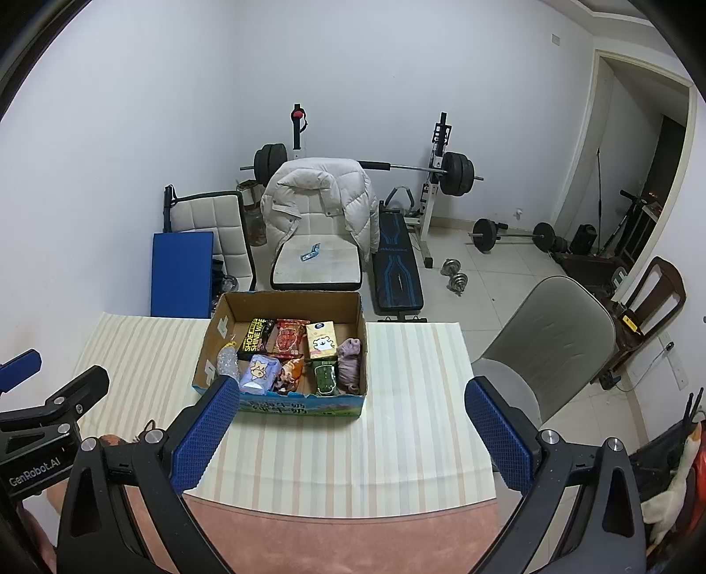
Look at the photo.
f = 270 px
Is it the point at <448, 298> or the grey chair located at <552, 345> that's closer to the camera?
the grey chair located at <552, 345>
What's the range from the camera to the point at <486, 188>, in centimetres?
about 208.4 cm
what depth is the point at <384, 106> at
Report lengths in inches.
about 64.1 in
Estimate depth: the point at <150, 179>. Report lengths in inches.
about 33.5 in
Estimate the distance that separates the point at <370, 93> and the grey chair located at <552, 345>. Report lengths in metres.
about 1.922 m
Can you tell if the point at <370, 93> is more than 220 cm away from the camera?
nope
